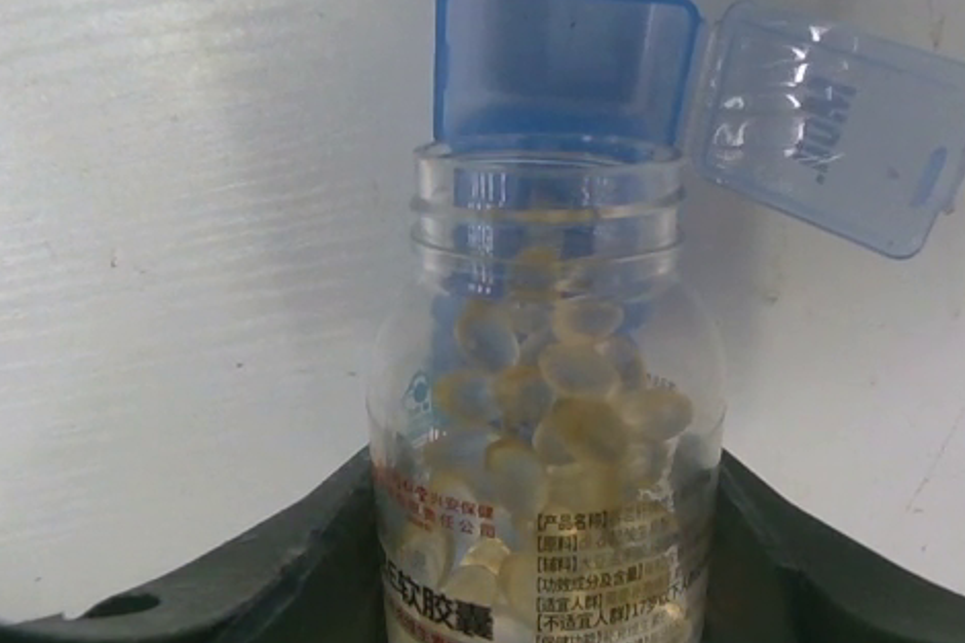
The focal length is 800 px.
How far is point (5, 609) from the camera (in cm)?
22.1
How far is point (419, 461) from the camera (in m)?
0.10
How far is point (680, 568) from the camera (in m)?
0.11
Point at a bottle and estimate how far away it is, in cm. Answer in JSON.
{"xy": [549, 379], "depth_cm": 9.4}
